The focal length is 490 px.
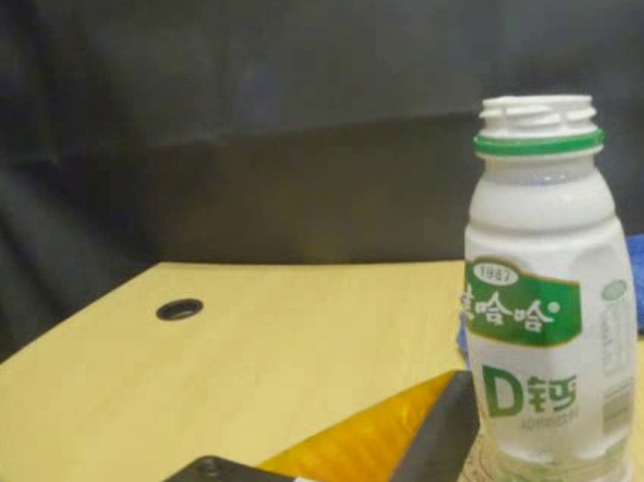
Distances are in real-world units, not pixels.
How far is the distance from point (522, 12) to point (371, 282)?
367mm

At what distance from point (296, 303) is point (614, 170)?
37.7cm

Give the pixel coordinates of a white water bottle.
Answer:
(549,309)

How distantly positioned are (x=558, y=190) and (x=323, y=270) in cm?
47.5

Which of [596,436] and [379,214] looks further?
[379,214]

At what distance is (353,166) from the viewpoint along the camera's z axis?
535mm

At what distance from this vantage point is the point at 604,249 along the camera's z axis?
0.417 feet

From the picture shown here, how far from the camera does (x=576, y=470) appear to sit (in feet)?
0.50

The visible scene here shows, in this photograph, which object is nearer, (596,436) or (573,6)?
(596,436)

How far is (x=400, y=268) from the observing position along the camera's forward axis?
22.00 inches

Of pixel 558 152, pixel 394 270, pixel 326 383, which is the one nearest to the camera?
pixel 558 152

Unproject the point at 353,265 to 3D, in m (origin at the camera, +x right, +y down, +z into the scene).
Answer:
(0.038, 0.033, 0.588)

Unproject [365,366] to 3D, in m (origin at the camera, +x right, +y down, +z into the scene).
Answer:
(0.027, 0.111, 0.375)

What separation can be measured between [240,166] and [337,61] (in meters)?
0.18

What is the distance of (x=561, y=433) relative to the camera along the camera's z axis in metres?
0.15

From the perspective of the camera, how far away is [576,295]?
0.422ft

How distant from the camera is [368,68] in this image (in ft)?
1.61

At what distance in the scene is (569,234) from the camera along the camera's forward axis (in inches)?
4.99
